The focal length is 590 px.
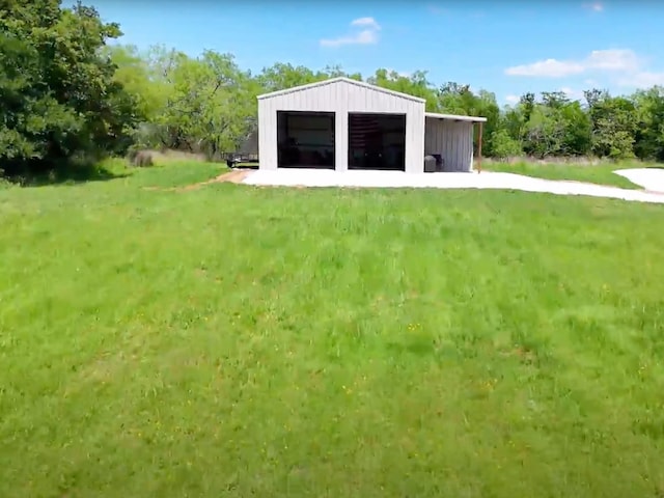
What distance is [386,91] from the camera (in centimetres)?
1850

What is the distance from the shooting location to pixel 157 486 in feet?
11.8

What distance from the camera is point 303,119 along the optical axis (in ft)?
76.5

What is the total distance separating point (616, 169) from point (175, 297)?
24500mm

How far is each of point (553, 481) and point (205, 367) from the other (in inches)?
111

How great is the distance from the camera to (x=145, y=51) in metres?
35.7

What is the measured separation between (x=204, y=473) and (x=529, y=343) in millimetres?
3155

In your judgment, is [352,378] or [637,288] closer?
[352,378]

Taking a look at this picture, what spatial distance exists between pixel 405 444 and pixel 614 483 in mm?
1318

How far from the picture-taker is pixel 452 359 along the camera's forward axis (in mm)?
5152

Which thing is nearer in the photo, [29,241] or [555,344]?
[555,344]

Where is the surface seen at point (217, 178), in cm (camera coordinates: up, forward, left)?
(184, 1538, 301)

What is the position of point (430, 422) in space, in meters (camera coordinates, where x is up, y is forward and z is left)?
(-1.27, 4.29, -0.72)

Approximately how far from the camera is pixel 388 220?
8695mm

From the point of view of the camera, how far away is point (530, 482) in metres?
3.66

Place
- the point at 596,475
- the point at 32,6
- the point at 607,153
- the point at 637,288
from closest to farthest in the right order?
the point at 596,475 → the point at 637,288 → the point at 32,6 → the point at 607,153

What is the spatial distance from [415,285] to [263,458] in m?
3.10

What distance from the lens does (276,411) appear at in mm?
4422

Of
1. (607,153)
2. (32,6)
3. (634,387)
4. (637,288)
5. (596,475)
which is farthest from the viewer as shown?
(607,153)

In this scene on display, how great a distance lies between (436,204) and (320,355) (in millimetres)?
5665

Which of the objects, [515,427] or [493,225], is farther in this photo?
[493,225]

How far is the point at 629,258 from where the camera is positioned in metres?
7.40

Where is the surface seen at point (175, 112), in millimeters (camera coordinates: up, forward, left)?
(7631, 32812, 8734)
